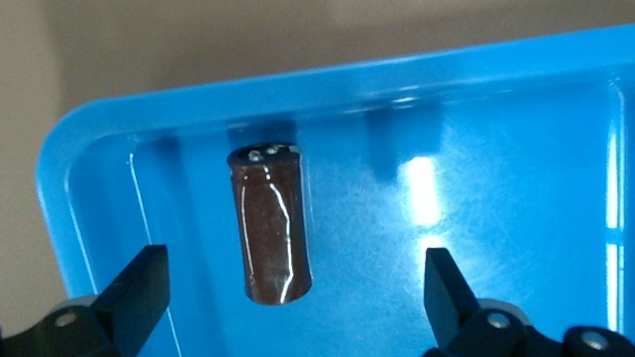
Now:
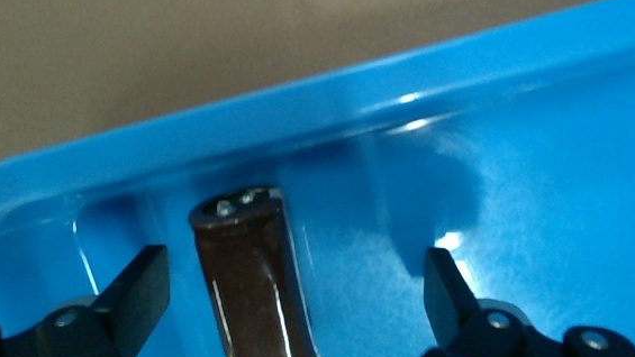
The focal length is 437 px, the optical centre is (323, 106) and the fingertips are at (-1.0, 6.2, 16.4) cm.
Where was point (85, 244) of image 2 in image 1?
[139, 173]
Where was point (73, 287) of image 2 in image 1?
[128, 206]
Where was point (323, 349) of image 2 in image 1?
[314, 274]
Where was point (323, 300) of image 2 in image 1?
[318, 235]
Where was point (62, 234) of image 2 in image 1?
[123, 163]
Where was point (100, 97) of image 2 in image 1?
[161, 58]
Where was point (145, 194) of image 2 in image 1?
[190, 139]
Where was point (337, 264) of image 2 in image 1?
[333, 209]
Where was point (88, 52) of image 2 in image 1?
[155, 22]
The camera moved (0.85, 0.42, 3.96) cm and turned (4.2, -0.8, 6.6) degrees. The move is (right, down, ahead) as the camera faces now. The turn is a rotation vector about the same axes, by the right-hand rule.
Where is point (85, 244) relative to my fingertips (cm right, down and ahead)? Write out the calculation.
Match in image 1: (139, 173)
Lens distortion: small
Corrected for the turn = (139, 173) rotated by (-4.2, 0.8, -6.6) degrees = (154, 226)
Shift in x = 154 − 85 = 69 px
Pixels from centre = 154 − 323 = -169 px
Depth = (focal length × move right − pixels from centre × move ahead) / shift = (437 × 0.85 − (-169) × 3.96) / 69 = (371.45 − (-669.24)) / 69 = 1040.69 / 69 = 15.1 cm
Right of the camera = (x − centre x) × depth / focal length = (85 − 323) × 15.1 / 437 = -8.2 cm
Down from the camera = (y − centre y) × depth / focal length = (244 − 106) × 15.1 / 437 = 4.8 cm
Offset = (right, down, depth) − fingertips = (-8.2, 4.8, 15.1) − (-1.0, 6.2, 16.4) = (-7.2, -1.4, -1.3) cm
Would closing now pinch that exact spot? no
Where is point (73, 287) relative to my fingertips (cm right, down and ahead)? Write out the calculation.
Match in image 1: (128, 206)
Lens distortion: small
Corrected for the turn = (128, 206) rotated by (-4.2, 0.8, -6.6) degrees = (146, 262)
Shift in x = 146 − 73 = 73 px
Pixels from centre = 146 − 323 = -177 px
Depth = (focal length × move right − pixels from centre × move ahead) / shift = (437 × 0.85 − (-177) × 3.96) / 73 = (371.45 − (-700.92)) / 73 = 1072.37 / 73 = 14.7 cm
Right of the camera = (x − centre x) × depth / focal length = (73 − 323) × 14.7 / 437 = -8.4 cm
Down from the camera = (y − centre y) × depth / focal length = (287 − 106) × 14.7 / 437 = 6.1 cm
Offset = (right, down, depth) − fingertips = (-8.4, 6.1, 14.7) − (-1.0, 6.2, 16.4) = (-7.4, -0.1, -1.7) cm
Would closing now pinch that exact spot? no
